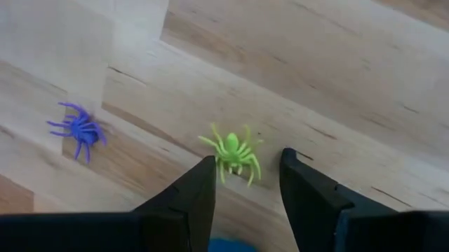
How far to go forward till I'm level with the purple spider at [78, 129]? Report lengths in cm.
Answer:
I'd say 1.9 cm.
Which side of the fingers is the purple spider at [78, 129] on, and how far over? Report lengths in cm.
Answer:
Close to 9.3 cm left.
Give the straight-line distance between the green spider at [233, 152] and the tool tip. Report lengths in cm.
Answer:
My estimate: 1.1 cm.
